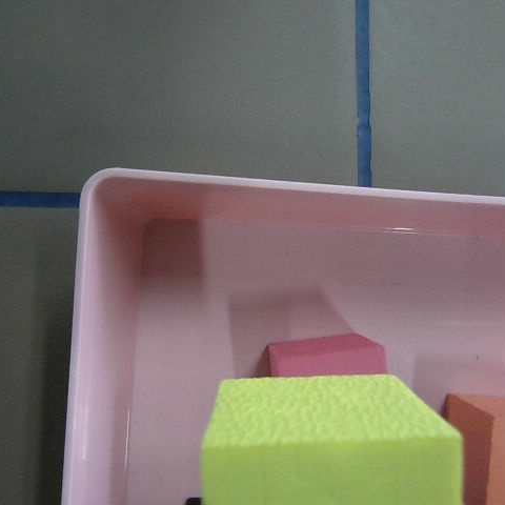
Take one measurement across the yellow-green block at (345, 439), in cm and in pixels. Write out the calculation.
Physical size ≈ 4.9 cm
Endpoints: (204, 439), (461, 439)
Size in the image = 461 - 204 = 257 px
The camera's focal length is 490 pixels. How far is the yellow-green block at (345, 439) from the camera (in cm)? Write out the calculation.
Depth = focal length * physical size / size in the image = 490 * 4.9 / 257 = 9.3 cm
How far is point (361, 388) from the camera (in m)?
0.12
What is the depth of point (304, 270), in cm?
33.2
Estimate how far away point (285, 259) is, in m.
0.33
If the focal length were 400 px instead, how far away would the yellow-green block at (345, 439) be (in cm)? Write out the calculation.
Depth = focal length * physical size / size in the image = 400 * 4.9 / 257 = 7.6 cm
